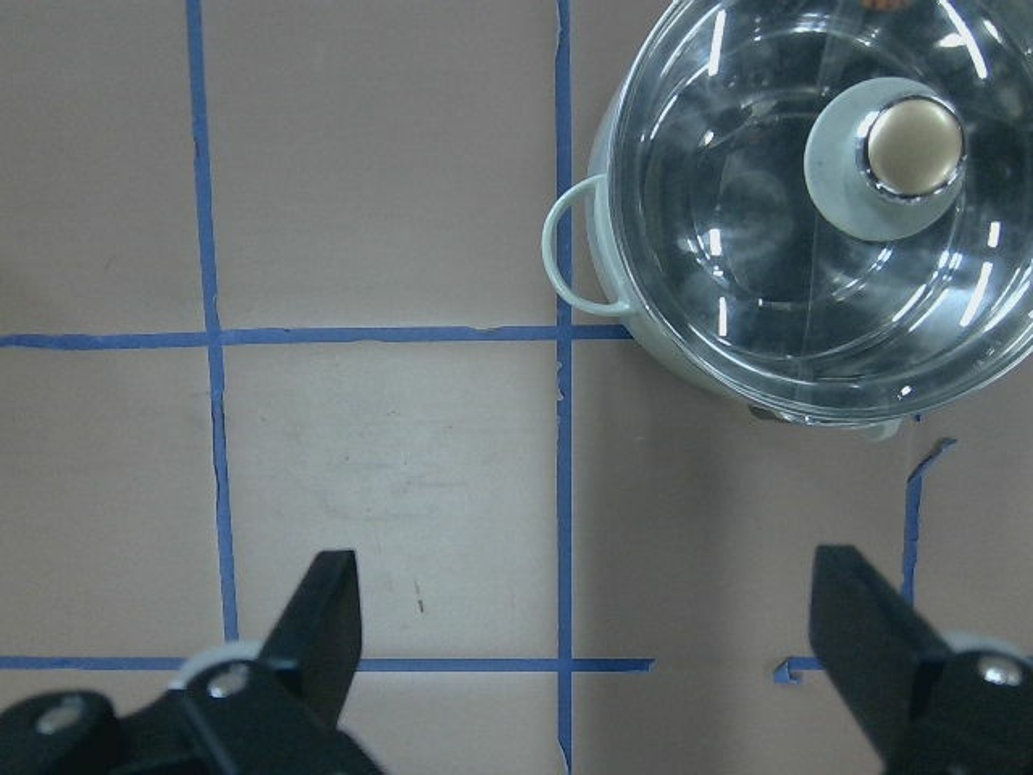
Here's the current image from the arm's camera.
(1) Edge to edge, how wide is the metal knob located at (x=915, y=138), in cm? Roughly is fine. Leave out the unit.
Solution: 4
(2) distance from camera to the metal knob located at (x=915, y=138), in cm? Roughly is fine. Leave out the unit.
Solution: 30
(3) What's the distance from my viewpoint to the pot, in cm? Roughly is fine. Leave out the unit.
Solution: 32
